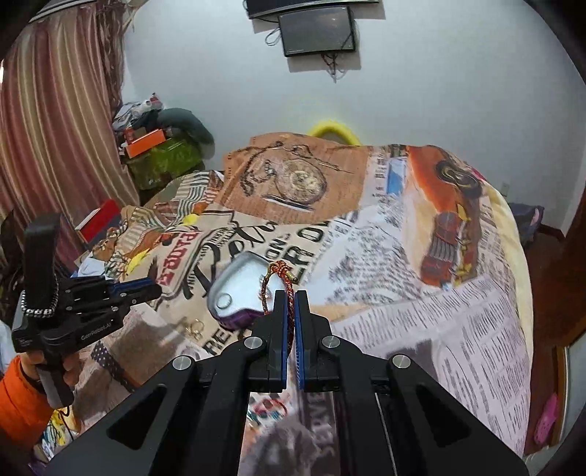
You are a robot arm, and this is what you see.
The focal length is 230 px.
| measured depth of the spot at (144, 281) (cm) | 21.7 |
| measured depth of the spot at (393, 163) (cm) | 59.3 |
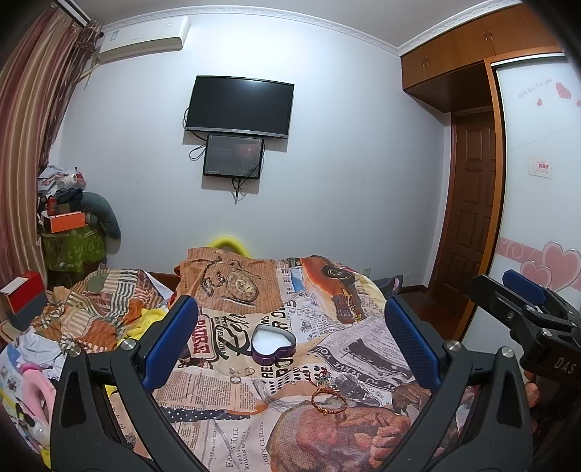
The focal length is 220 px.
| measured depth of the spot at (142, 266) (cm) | 148.4 |
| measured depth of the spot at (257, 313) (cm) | 67.1 |
